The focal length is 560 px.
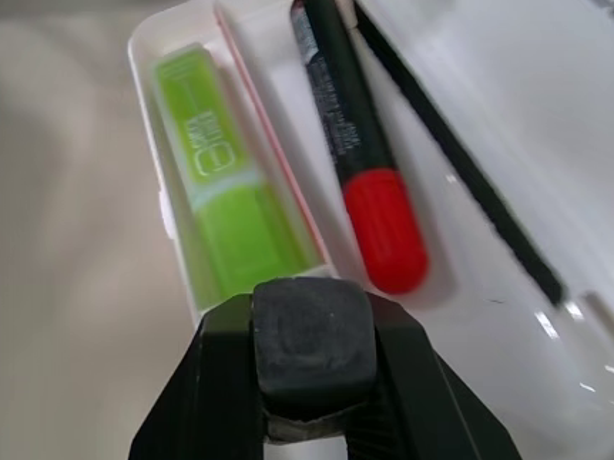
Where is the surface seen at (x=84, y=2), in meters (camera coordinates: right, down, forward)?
(-0.101, -0.103, 0.249)

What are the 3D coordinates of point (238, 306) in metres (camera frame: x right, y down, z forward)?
(-0.011, 0.012, 0.086)

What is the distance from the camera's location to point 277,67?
19.5 centimetres

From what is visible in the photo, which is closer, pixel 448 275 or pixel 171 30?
pixel 448 275

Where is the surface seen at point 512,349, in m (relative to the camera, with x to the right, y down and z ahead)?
(0.046, 0.027, 0.132)

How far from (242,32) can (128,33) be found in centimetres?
5.6

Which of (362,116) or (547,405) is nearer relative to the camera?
(547,405)

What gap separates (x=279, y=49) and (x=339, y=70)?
3.8cm

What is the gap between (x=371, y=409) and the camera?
7.2 centimetres

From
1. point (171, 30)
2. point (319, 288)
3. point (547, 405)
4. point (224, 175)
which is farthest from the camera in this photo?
point (171, 30)

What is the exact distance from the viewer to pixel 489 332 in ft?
0.442

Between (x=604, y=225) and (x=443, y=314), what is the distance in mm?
40

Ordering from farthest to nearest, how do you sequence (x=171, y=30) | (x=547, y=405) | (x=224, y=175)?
1. (x=171, y=30)
2. (x=224, y=175)
3. (x=547, y=405)

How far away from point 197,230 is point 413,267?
0.058 m

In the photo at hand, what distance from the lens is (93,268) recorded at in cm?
16.5

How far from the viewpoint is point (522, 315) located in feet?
0.445

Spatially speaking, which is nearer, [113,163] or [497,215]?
[497,215]

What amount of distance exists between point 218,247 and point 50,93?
12.5 cm

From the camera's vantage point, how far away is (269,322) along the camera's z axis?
3.06 inches

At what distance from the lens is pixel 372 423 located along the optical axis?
0.235 ft

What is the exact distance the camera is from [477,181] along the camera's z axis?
15.4cm

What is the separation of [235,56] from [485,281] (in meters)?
0.106

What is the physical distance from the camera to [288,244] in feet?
0.468
